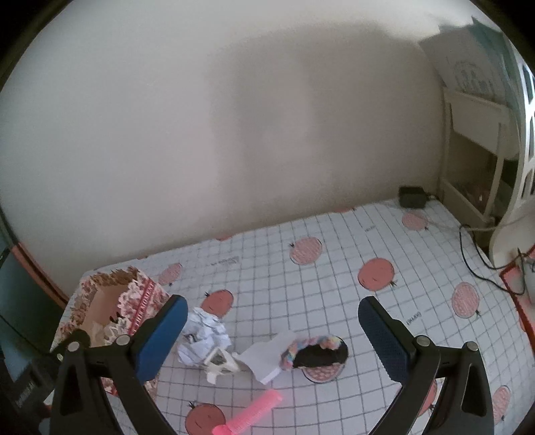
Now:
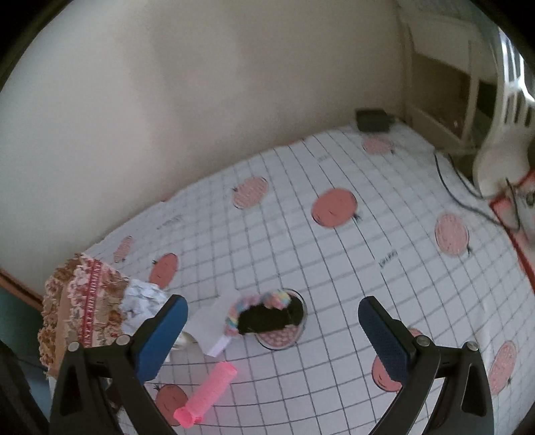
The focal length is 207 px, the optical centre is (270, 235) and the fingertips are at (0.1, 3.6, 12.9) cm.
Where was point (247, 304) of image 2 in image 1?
[306, 343]
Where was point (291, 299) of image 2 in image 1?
[340, 343]
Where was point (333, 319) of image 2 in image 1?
[367, 362]
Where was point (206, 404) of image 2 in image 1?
[246, 424]
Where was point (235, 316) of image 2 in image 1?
[295, 352]
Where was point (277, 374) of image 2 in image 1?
[317, 402]
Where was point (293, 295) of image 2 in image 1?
[342, 341]
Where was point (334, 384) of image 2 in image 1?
[362, 412]
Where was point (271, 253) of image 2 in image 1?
[323, 306]
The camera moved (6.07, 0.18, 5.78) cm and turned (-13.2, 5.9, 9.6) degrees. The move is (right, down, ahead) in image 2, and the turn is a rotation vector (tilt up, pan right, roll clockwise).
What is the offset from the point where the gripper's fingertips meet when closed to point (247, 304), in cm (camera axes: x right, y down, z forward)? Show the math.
Same point in image 1: (306, 343)
Lens distortion: too large to triangulate
Estimated depth ≈ 20.0 cm
Right of the camera ≈ -2.4 cm
Down from the camera ≈ 7.0 cm
From the fingertips = (right, down, depth) − fingertips = (-2.4, 7.0, 20.0) − (0.1, 3.6, 12.9) = (-2.5, 3.4, 7.1) cm
Between the fingers? no
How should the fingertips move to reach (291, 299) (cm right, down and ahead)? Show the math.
Same point in image 1: (340, 343)
Lens distortion: too large to triangulate
Estimated depth ≈ 20.9 cm
Right of the camera ≈ 2.1 cm
Down from the camera ≈ 6.7 cm
From the fingertips = (right, down, depth) − fingertips = (2.1, 6.7, 20.9) − (0.1, 3.6, 12.9) = (2.0, 3.1, 8.0) cm
Between the fingers? no
